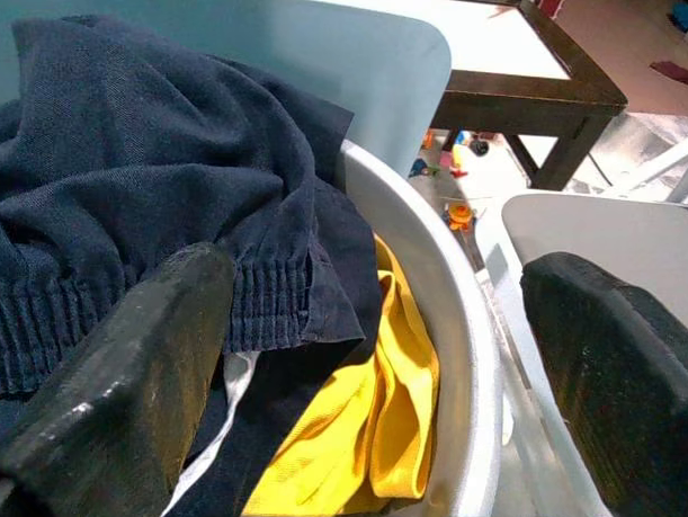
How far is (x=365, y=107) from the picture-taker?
1.107 ft

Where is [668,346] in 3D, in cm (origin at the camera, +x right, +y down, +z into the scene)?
(4.6, 1.3, 6.5)

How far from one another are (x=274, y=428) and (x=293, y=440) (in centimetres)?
4.0

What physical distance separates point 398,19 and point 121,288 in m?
0.25

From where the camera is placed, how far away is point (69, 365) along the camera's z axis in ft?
0.20

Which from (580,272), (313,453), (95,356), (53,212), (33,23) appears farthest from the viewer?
(313,453)

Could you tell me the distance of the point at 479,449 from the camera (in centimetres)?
18.2

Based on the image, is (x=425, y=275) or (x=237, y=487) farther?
(x=425, y=275)

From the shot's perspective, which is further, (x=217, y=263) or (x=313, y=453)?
(x=313, y=453)

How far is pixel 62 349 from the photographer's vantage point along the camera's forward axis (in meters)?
0.13

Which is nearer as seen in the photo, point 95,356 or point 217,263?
point 95,356

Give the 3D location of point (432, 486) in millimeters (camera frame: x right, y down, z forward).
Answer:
(37, 95, 191)

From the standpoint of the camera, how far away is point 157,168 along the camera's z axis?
0.442 feet

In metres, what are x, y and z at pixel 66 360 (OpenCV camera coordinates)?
(-0.038, 0.014, 0.063)

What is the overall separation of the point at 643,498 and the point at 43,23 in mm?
202

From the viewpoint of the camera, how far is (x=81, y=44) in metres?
0.15

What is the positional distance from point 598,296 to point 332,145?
0.22 meters

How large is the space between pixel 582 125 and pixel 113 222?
30.48 inches

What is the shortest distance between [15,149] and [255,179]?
0.07 meters

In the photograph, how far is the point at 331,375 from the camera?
8.26 inches

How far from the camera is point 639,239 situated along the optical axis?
539 mm

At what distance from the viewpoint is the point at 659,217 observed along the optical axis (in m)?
0.58

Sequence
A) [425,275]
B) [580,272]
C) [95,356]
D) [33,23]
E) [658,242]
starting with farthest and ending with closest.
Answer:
[658,242] → [425,275] → [33,23] → [580,272] → [95,356]
